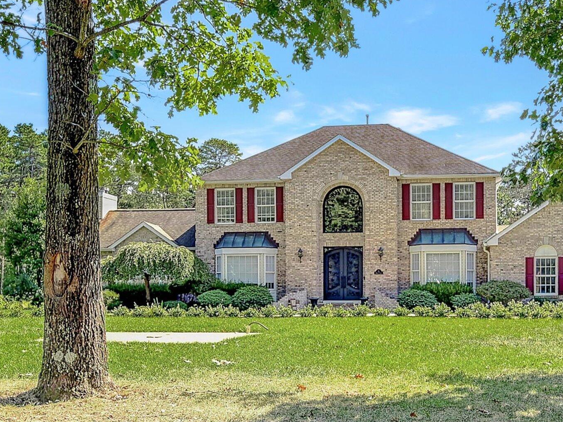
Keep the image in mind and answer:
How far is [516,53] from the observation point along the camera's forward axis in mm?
8068

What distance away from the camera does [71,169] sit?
22.2ft

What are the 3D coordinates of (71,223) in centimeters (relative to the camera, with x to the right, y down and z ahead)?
(-228, 13, 670)

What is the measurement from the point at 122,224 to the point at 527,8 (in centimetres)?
2366

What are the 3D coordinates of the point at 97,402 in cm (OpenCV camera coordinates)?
(-190, 201, 640)

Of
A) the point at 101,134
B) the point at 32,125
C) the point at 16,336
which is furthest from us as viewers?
the point at 32,125

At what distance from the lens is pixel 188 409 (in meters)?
6.16

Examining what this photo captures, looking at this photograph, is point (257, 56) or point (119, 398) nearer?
point (119, 398)

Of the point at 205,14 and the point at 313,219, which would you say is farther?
the point at 313,219

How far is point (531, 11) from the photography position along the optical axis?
790cm

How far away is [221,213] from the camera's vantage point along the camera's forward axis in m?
25.1

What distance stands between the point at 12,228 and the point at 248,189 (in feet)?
34.2

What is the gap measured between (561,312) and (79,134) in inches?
620

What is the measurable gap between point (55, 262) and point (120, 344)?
525cm

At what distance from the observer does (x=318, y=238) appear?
23874 millimetres

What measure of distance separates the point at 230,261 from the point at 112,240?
6310 mm

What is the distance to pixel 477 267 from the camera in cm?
2257

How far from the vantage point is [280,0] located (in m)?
6.09

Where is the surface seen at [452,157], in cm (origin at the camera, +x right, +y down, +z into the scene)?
(711, -224, 2385)

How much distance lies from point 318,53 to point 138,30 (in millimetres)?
3001

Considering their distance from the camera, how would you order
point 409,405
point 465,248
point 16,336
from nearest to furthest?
point 409,405
point 16,336
point 465,248

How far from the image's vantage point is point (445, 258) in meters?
22.7

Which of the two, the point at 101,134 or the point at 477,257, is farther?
the point at 477,257
